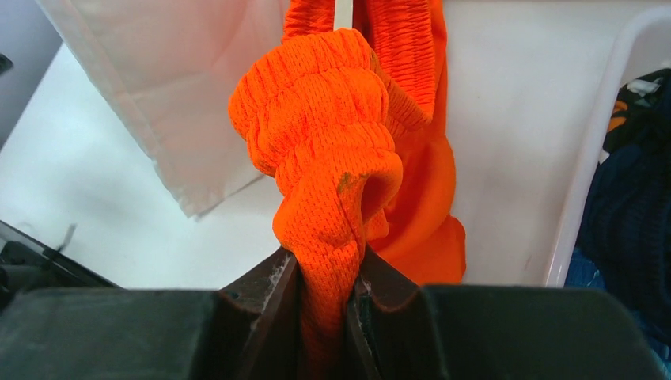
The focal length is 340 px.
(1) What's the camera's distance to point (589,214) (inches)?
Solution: 10.6 inches.
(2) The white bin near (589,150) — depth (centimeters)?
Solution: 26.5 centimeters.
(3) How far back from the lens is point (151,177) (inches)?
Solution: 19.3 inches.
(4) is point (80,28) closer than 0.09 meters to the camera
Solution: No.
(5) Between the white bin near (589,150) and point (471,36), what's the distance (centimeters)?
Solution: 22.8 centimeters.
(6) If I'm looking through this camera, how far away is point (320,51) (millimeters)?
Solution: 107 millimeters.
